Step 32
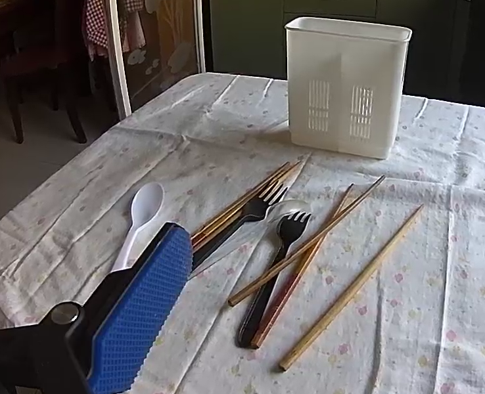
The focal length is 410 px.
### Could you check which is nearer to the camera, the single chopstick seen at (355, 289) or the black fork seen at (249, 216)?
I'd say the single chopstick.

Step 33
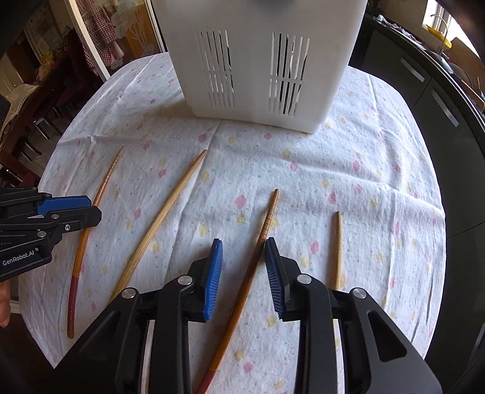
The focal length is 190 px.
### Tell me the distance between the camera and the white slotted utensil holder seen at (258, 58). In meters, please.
Approximately 0.101 metres.

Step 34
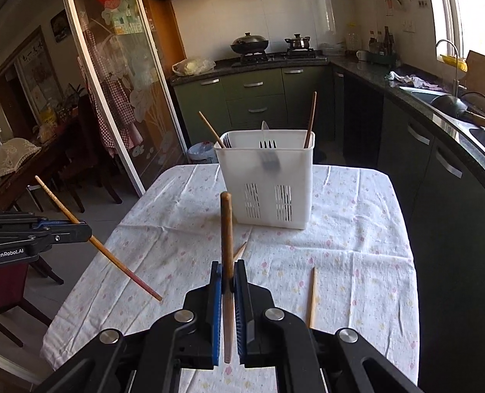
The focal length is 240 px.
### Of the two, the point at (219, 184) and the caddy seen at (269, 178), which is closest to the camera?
The caddy seen at (269, 178) is closer to the camera.

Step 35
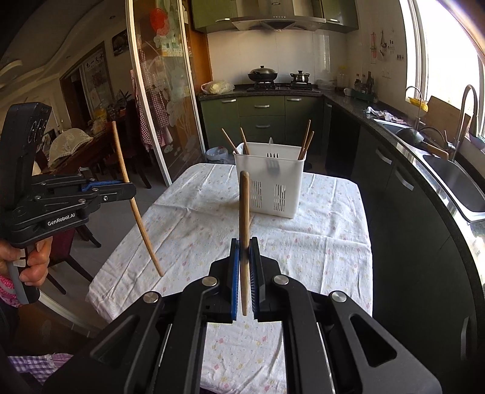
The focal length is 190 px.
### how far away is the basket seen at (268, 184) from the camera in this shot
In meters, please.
Maybe 0.385 metres.

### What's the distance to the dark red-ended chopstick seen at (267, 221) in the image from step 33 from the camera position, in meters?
The camera is 0.131 metres from the dark red-ended chopstick seen at (267, 221) in the image from step 33.

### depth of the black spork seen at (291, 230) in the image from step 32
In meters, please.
0.388 metres.

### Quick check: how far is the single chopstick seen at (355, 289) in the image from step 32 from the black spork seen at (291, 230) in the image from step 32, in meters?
It comes to 0.090 metres.

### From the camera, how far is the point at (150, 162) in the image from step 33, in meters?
Depth: 0.160 metres.

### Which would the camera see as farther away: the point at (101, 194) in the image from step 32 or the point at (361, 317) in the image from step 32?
The point at (101, 194) in the image from step 32, by depth.

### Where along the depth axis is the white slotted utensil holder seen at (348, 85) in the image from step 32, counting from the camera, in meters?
0.439 metres or so.

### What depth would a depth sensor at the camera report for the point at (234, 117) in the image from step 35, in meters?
Estimated at 1.806 metres.

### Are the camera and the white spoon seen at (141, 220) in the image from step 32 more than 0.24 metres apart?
yes

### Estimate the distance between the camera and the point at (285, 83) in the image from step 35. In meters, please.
The camera is 1.901 metres from the point at (285, 83) in the image from step 35.

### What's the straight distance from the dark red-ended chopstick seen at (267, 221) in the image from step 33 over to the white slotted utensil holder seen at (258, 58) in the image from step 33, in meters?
Just about 0.117 metres.

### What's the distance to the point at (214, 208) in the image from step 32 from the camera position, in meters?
Roughly 0.435 metres.

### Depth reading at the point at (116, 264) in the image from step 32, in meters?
Looks like 0.376 metres.

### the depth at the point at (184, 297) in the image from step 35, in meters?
0.068 metres, roughly.

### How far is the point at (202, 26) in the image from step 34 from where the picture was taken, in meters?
About 1.827 metres.

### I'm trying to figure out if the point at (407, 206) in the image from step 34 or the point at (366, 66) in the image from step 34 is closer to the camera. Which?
The point at (407, 206) in the image from step 34, it seems.

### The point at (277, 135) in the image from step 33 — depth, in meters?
Depth: 0.163 metres.

